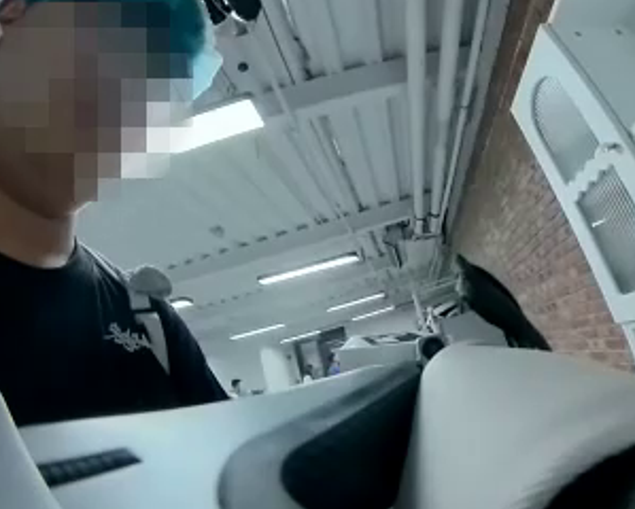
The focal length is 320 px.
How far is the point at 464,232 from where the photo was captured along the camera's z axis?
3106 mm

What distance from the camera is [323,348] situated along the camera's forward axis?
435.3cm

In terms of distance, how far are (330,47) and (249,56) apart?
444mm

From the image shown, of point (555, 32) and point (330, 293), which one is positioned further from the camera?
point (330, 293)

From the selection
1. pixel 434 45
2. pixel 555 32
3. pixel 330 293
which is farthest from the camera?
pixel 330 293

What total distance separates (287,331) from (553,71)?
14.262ft

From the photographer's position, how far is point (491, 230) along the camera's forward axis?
7.116 feet

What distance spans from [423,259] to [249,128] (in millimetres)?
2729

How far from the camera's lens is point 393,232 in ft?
12.019

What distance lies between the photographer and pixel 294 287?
419.6cm

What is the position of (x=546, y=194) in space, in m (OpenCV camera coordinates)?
(1.035, -0.267, 1.198)

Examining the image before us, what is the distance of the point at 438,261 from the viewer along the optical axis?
3.650m

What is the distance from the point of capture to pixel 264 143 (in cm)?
237.9

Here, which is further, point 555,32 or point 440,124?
point 440,124

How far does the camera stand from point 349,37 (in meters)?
1.559

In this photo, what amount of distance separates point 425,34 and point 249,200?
7.281ft

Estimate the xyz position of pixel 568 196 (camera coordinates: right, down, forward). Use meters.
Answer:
(0.570, -0.128, 0.580)

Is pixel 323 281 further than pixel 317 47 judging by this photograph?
Yes

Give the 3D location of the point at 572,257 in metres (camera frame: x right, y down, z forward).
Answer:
(1.103, 0.045, 1.121)

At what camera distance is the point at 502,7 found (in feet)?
3.285

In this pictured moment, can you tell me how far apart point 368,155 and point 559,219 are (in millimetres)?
1791

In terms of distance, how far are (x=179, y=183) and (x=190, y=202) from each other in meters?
0.303

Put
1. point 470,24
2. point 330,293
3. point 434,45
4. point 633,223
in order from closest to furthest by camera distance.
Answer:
1. point 633,223
2. point 470,24
3. point 434,45
4. point 330,293
